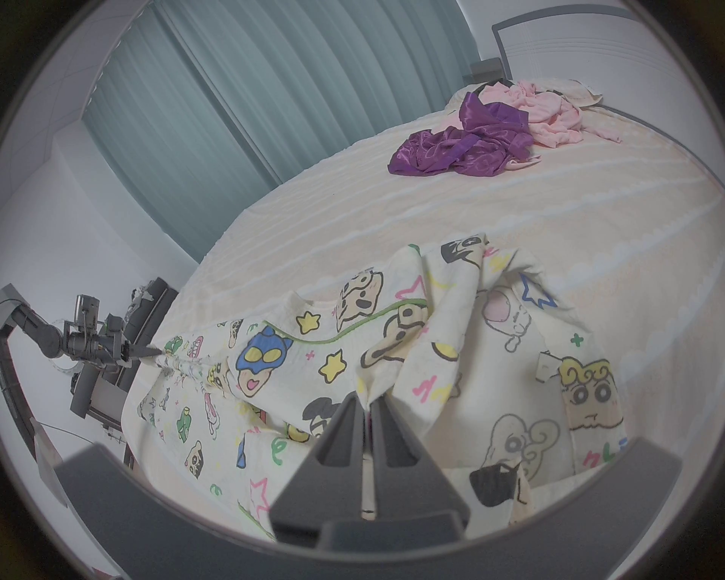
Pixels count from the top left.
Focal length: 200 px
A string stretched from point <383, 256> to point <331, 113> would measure 1.43 metres.
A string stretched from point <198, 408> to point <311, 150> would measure 1.56 metres.
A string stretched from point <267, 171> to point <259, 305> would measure 1.54 metres.
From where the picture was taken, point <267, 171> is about 1.31 metres away.
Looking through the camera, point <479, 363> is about 0.10 metres away.
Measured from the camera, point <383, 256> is 0.20 metres away.
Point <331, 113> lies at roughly 1.03 metres from the camera.
